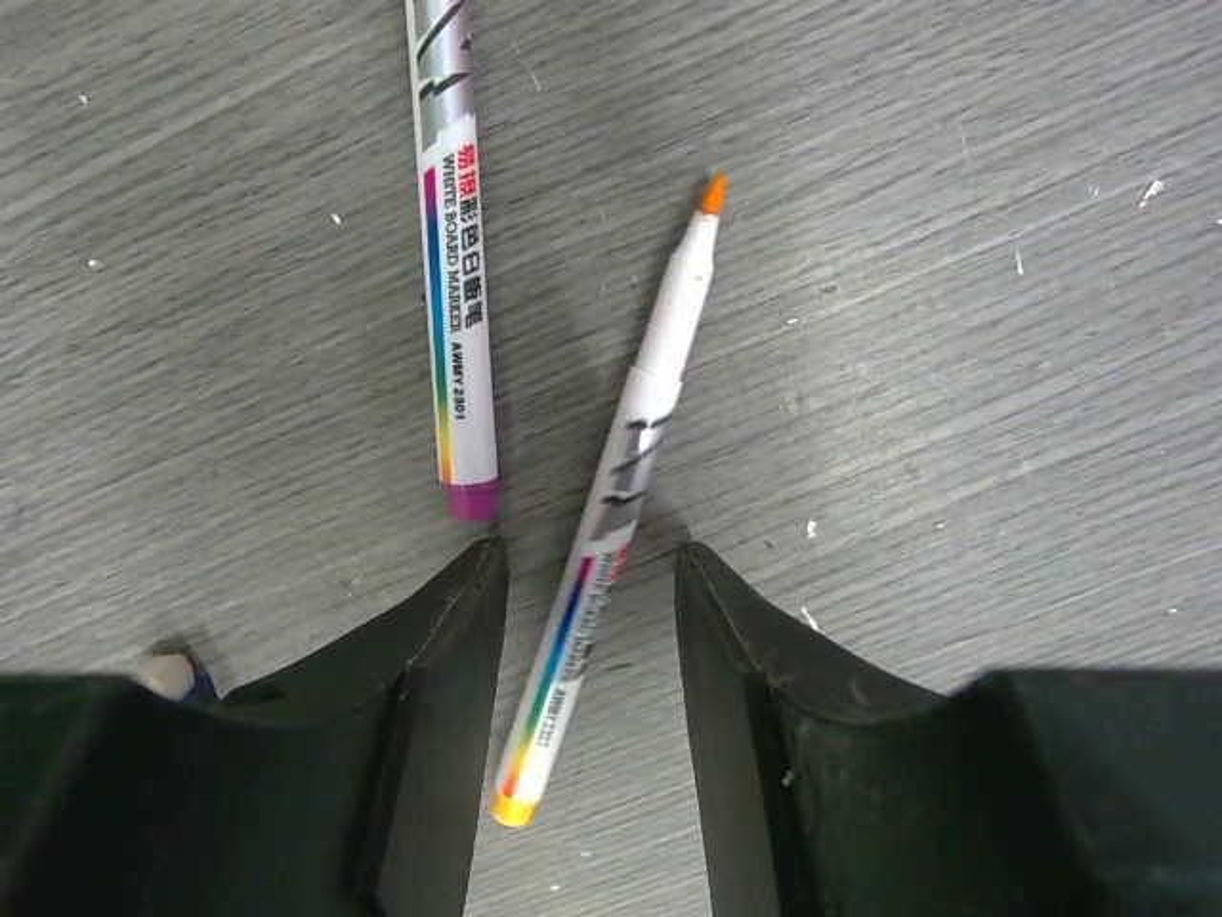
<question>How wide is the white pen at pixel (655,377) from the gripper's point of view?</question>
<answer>10 mm</answer>
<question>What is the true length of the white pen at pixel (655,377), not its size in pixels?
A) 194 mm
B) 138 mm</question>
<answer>B</answer>
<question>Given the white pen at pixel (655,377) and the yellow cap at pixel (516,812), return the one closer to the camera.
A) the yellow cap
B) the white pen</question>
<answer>B</answer>
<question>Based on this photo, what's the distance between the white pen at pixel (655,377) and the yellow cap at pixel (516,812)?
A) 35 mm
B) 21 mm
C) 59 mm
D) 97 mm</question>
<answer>D</answer>
